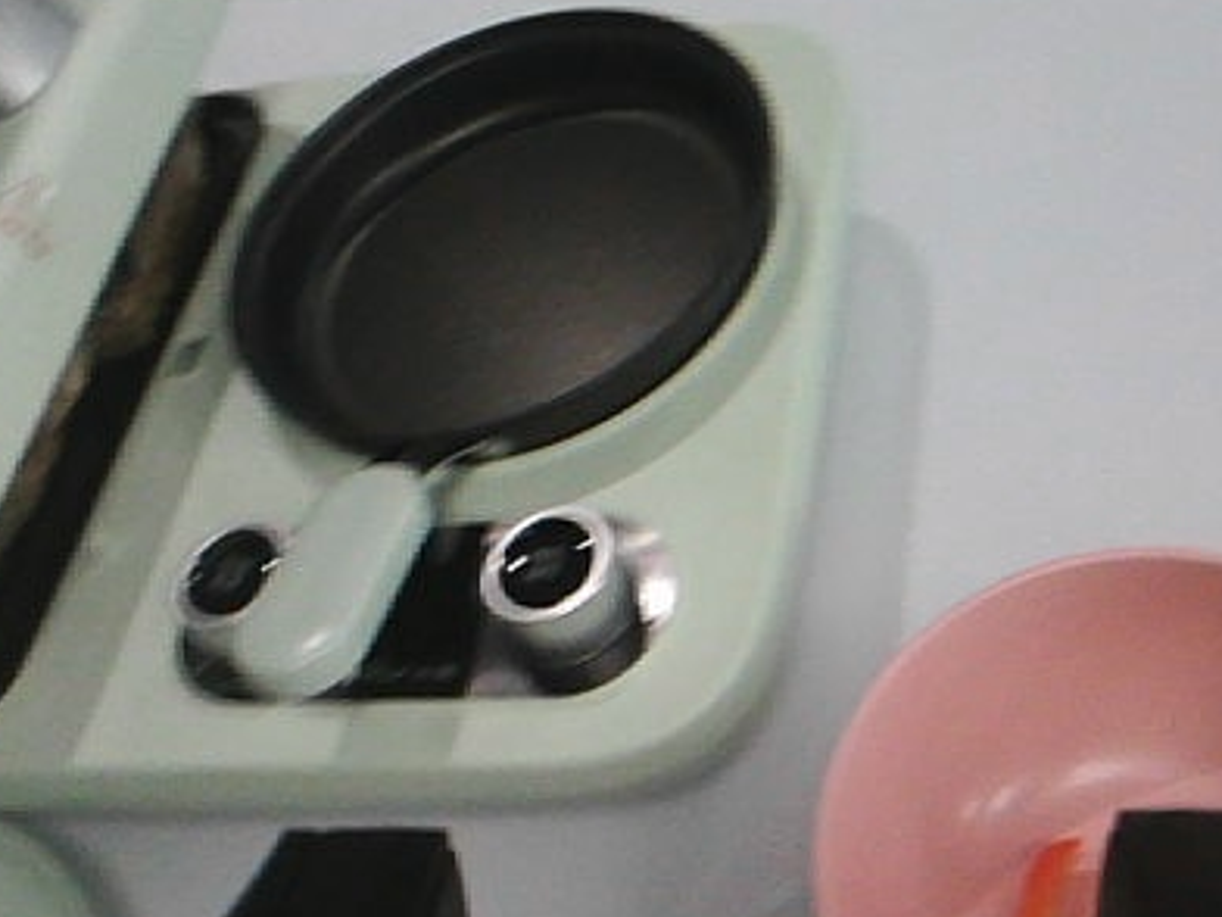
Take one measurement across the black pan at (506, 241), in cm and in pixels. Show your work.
Physical size ≈ 16.3 cm
Edges: (249, 369), (765, 111)
Size in the image = sqrt((765 - 249)^2 + (369 - 111)^2) = 577 px
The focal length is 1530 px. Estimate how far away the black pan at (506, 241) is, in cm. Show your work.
Distance = focal length * physical size / size in the image = 1530 * 16.3 / 577 = 43.2 cm
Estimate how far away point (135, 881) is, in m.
0.44
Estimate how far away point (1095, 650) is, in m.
0.35
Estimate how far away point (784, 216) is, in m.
0.43
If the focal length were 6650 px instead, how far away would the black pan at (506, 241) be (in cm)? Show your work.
Distance = focal length * physical size / size in the image = 6650 * 16.3 / 577 = 187.9 cm
